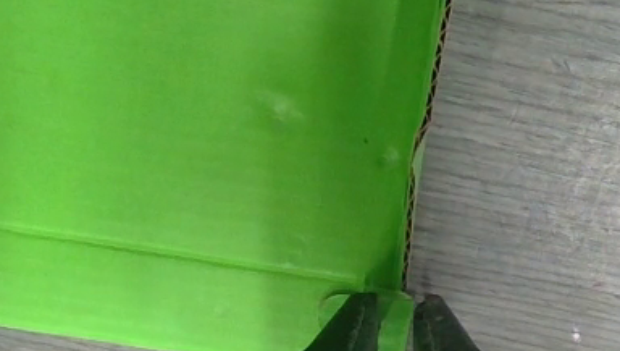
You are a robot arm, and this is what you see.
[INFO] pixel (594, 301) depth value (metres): 0.14
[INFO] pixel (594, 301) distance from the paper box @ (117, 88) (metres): 0.11
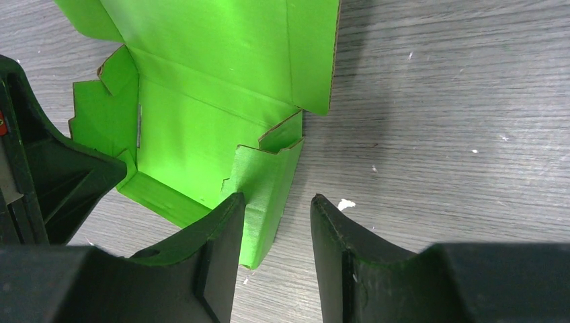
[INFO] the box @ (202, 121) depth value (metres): 0.18
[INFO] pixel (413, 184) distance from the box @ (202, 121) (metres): 0.13
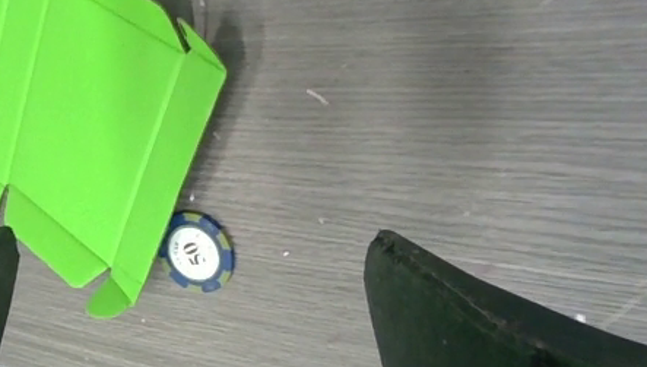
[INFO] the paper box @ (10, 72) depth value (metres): 0.29
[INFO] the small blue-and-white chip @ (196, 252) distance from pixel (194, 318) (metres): 0.04
